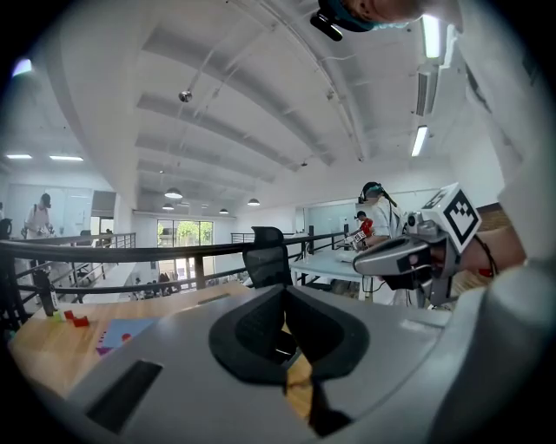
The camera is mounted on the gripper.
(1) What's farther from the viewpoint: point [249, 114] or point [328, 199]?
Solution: point [328, 199]
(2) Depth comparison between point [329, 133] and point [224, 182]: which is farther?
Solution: point [224, 182]
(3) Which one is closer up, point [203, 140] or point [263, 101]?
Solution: point [263, 101]
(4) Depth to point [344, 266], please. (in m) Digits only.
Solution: 1.21
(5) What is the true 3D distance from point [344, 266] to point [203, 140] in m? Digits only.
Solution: 4.60
